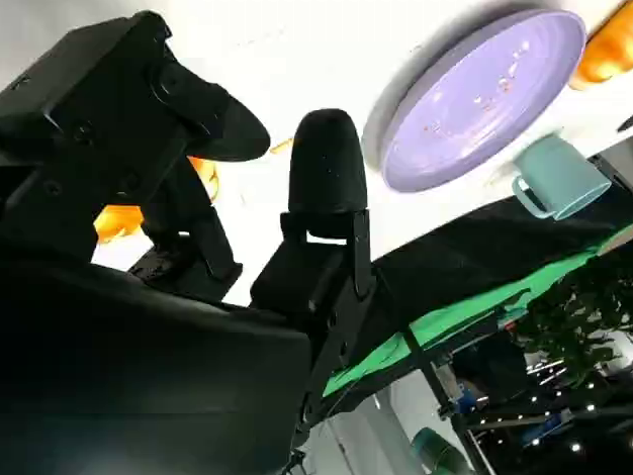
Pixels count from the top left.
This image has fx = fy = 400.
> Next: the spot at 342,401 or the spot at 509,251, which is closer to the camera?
The spot at 509,251
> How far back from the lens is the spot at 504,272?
89.7 centimetres
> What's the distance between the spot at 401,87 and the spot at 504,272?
72.4 centimetres
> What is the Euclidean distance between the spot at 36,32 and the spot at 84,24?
1.9 centimetres
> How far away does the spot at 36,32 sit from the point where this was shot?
16.8 centimetres
